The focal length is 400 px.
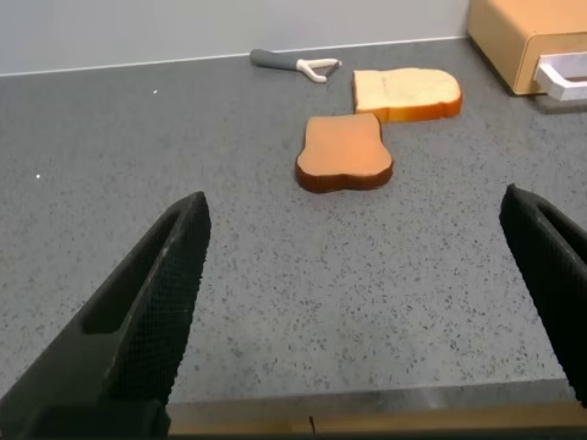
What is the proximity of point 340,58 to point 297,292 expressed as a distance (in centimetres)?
44.1

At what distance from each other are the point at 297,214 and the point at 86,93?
0.437 metres

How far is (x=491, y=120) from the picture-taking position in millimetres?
450

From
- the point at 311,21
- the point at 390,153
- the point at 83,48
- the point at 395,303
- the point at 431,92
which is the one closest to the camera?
the point at 395,303

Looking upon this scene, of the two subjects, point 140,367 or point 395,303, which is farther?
point 395,303

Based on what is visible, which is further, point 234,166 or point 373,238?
point 234,166

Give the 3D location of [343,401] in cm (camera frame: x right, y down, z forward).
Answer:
(3.3, 11.8, 25.6)

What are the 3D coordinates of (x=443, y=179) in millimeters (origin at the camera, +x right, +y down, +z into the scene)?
(152, -41, 388)

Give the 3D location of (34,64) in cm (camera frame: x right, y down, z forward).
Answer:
(-42.7, -25.9, 68.3)

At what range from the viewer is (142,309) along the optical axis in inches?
3.03

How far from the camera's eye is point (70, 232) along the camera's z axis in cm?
39.5

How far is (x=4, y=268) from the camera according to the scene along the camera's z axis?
14.65 inches

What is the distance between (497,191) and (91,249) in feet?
1.266

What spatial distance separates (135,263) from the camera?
0.089 m

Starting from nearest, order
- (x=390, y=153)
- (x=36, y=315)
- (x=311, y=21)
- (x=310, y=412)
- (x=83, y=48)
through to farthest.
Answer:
(x=310, y=412) < (x=36, y=315) < (x=390, y=153) < (x=311, y=21) < (x=83, y=48)

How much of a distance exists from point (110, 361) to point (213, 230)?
1.023 feet

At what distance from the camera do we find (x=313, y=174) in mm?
381

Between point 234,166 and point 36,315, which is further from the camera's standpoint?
point 234,166

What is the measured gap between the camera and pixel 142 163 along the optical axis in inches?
18.35

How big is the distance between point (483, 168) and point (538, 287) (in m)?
0.339

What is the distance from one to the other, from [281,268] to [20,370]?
7.91 inches

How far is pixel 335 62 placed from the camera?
0.587 m

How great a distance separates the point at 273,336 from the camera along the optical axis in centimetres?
29.0
